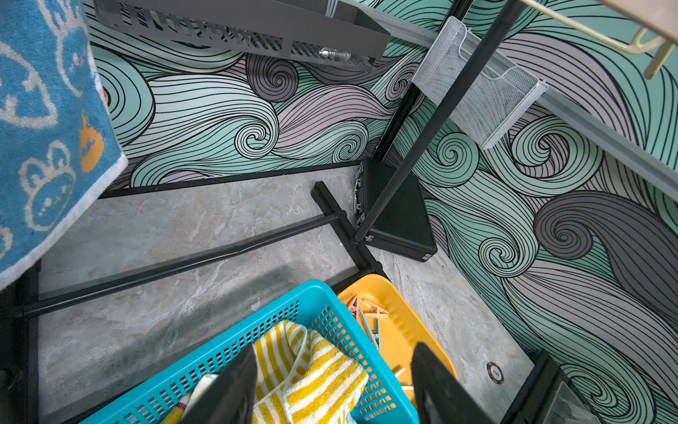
Operator: Should the gripper translate right or left in the image frame to increase separation from the yellow-and-white striped towel at x=311, y=382? Answer in JSON.
Robot: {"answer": "right"}
Operator: In the camera view, which horizontal direction from the blue basket at x=311, y=306 is the gripper in? Answer in JSON.
Robot: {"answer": "right"}
Operator: To be at the yellow-and-white striped towel at x=311, y=382, must the blue basket at x=311, y=306 go farther from the camera or closer to it? Answer in JSON.
Robot: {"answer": "closer"}
